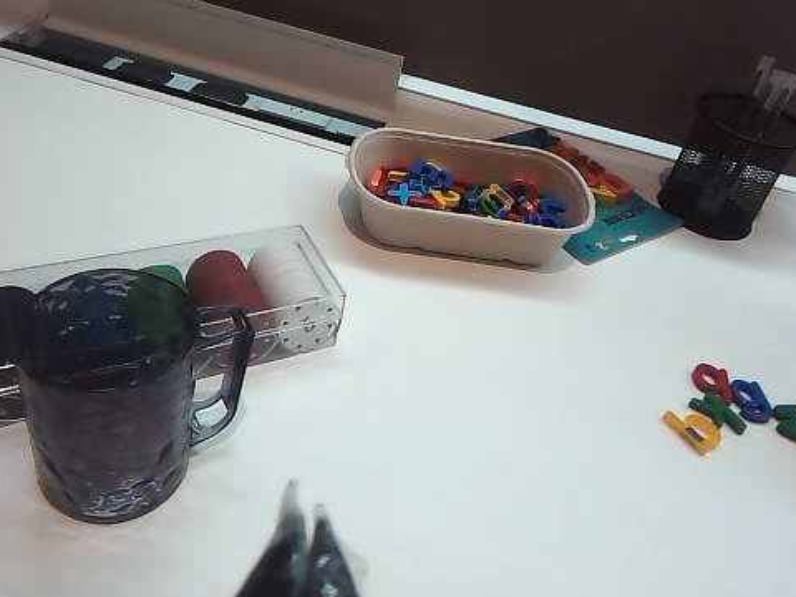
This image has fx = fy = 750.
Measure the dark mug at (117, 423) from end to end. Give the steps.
Real size ≈ 11.8 cm
Endpoints: (94, 521), (154, 276)
Apparent size = √((154 − 94)² + (521 − 276)²) = 252 px
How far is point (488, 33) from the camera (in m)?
0.724
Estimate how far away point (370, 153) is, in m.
0.603
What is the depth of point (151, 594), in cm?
33.9
